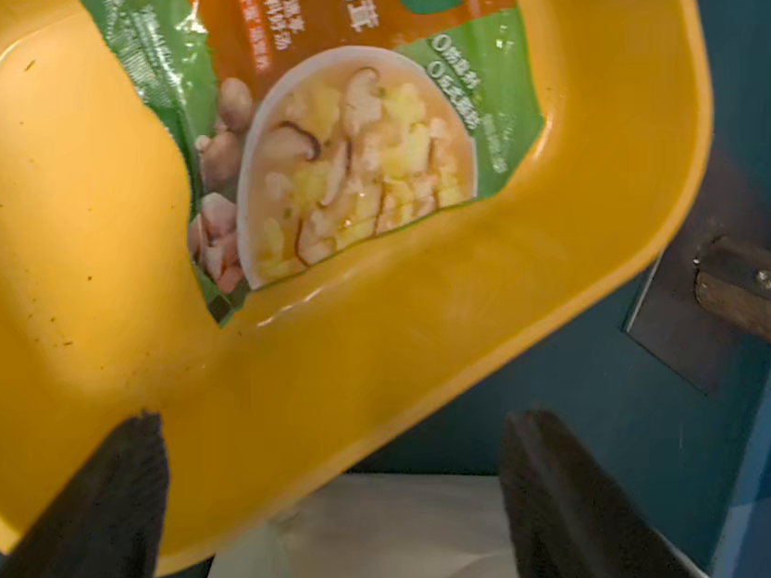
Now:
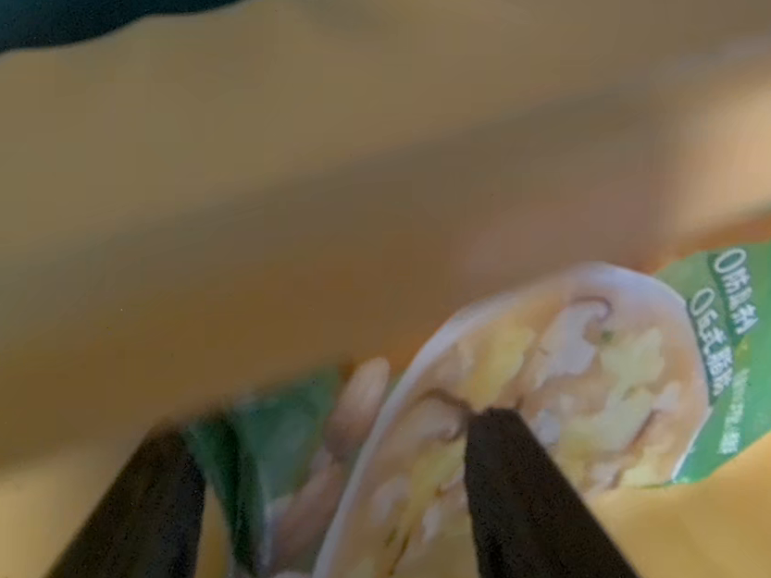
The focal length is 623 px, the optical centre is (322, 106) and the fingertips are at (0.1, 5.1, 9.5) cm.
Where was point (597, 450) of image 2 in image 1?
[410, 172]
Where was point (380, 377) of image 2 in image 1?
[245, 94]
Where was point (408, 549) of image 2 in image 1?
[305, 230]
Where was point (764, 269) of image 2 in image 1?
[466, 47]
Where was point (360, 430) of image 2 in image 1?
[241, 121]
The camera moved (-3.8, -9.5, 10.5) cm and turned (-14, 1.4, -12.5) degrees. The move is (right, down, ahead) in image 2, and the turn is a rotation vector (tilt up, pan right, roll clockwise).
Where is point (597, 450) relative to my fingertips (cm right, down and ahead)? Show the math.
In image 1: (410, 172)
Lens distortion: small
With the camera's turn undone = (410, 172) rotated by (14, -1.4, 12.5) degrees = (395, 36)
Shift in y = 36 - 450 = -414 px
Pixels from centre = 36 - 106 = -70 px
Depth = (focal length * move down - pixels from centre * move ahead) / shift = (623 * (-9.5) - (-70) * 10.5) / (-414) = (-5918.5 - (-735)) / (-414) = -5183.5 / (-414) = 12.5 cm
Right of the camera ≈ 5.5 cm
Down from the camera ≈ 6.5 cm
Offset = (right, down, depth) - fingertips = (5.5, 6.5, 12.5) - (0.1, 5.1, 9.5) = (5.4, 1.4, 3.0) cm
Would the fingertips close on that exact spot? no
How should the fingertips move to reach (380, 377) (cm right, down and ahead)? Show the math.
In image 1: (245, 94)
Lens distortion: small
With the camera's turn undone = (245, 94) rotated by (14, -1.4, 12.5) degrees = (248, -80)
Shift in y = -80 - 377 = -457 px
Pixels from centre = -80 - 106 = -186 px
Depth = (focal length * move down - pixels from centre * move ahead) / shift = (623 * (-9.5) - (-186) * 10.5) / (-457) = (-5918.5 - (-1953)) / (-457) = -3965.5 / (-457) = 8.7 cm
Right of the camera ≈ 0.8 cm
Down from the camera ≈ 3.5 cm
Offset = (right, down, depth) - fingertips = (0.8, 3.5, 8.7) - (0.1, 5.1, 9.5) = (0.7, -1.6, -0.8) cm
Would the fingertips close on that exact spot? maybe
